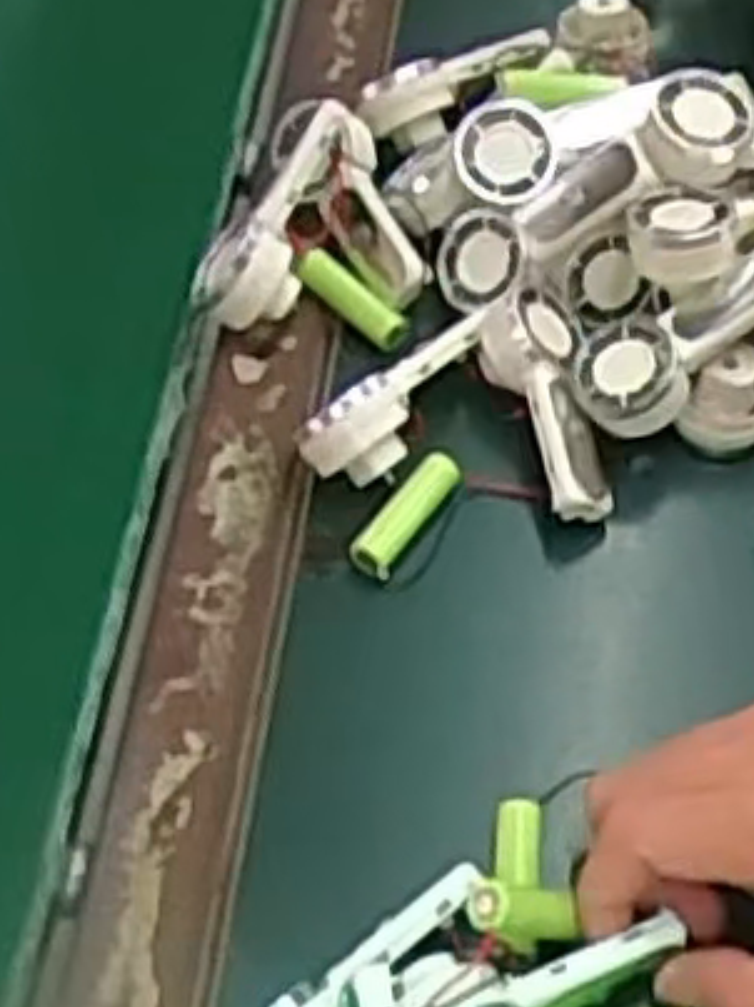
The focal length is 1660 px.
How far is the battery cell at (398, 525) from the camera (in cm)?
59.4
